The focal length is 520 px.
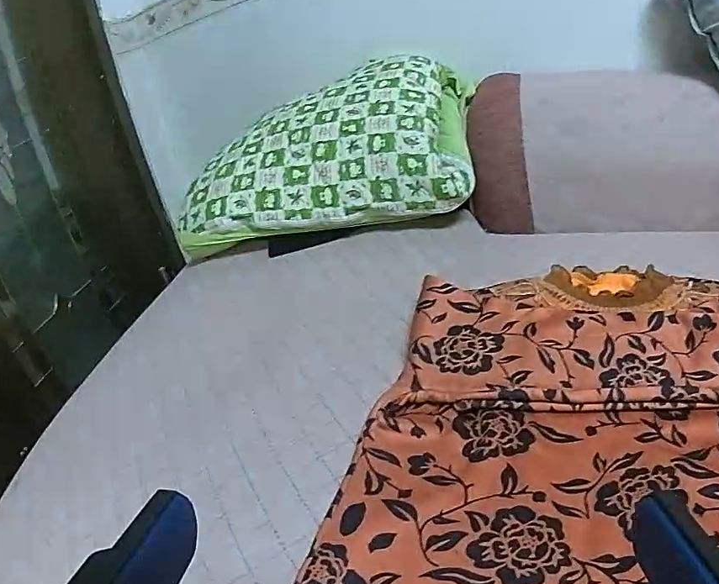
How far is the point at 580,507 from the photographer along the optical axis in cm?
33.4

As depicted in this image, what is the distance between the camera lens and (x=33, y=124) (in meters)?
0.922

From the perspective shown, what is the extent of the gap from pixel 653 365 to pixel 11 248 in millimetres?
1122

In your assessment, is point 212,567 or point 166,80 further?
point 166,80

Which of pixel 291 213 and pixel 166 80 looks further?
pixel 166 80

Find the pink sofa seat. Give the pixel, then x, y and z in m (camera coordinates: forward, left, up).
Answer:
(261, 373), at (0.617, 0.121, -0.098)

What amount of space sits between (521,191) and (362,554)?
58.2cm

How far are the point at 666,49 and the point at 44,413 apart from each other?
57.59 inches

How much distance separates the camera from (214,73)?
1.148 metres

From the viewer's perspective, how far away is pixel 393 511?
37.3cm

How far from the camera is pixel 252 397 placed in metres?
0.586

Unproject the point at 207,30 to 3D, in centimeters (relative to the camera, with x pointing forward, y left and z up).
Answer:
(108.4, 37.2, 62.7)

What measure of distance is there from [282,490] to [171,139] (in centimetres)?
110.2

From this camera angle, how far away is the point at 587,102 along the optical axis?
703 mm

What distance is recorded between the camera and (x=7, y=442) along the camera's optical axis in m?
0.855

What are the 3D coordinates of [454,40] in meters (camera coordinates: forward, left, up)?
(0.932, -0.176, 0.506)

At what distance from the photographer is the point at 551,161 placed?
28.03 inches

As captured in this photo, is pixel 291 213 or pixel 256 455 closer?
pixel 256 455
